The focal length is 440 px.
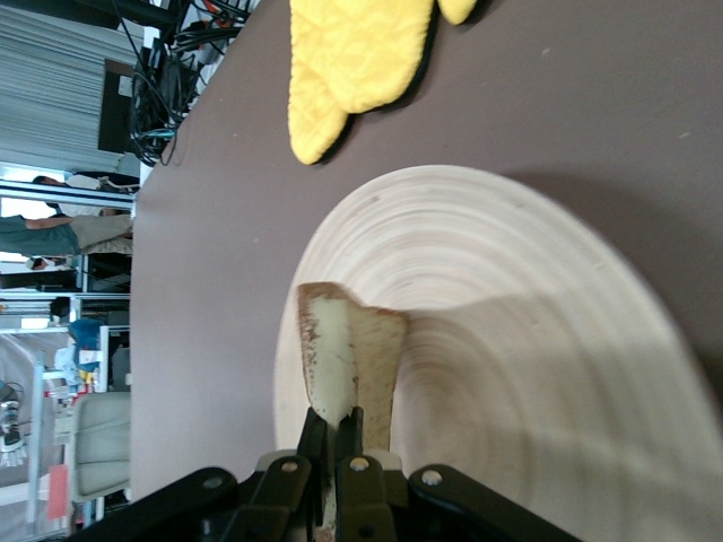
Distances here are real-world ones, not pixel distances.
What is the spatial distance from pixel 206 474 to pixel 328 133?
30.9 centimetres

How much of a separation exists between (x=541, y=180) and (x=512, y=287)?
6.0cm

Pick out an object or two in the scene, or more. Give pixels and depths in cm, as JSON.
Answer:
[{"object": "plate", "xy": [531, 340], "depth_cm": 21.6}, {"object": "toast", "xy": [349, 360], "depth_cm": 15.6}]

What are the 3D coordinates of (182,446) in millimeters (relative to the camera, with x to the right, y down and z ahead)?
(-329, 315, 787)

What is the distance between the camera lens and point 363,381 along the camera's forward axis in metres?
0.190

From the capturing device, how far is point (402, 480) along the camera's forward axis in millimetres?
116

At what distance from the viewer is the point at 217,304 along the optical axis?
0.644m

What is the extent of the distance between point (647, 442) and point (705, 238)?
8.4cm

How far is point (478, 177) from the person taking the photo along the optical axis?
0.203m

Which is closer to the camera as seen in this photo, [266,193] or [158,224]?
[266,193]

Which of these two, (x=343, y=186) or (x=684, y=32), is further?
(x=343, y=186)

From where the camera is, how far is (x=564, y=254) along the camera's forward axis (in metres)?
0.183

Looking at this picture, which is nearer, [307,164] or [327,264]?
[327,264]

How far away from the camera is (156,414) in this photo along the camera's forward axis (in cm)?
97.7

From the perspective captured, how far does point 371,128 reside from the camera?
1.138 ft

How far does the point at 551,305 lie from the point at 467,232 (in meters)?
0.055

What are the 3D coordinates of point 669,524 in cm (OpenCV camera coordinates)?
(11.9, 9.9, 17.0)

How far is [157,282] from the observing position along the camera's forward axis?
1.019 meters
